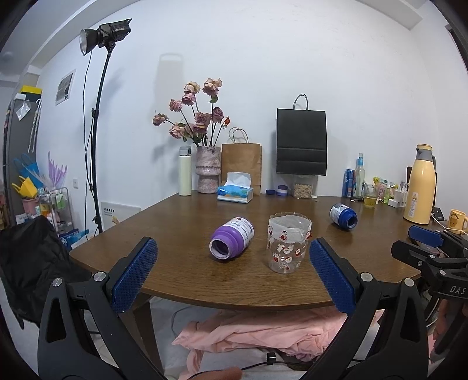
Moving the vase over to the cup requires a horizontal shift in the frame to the right.
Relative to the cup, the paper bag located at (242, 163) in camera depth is farther.
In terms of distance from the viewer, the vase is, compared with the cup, farther.
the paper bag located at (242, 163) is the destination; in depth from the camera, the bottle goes farther
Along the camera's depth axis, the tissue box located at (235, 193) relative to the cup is farther.
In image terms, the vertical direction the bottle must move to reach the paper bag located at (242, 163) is up.
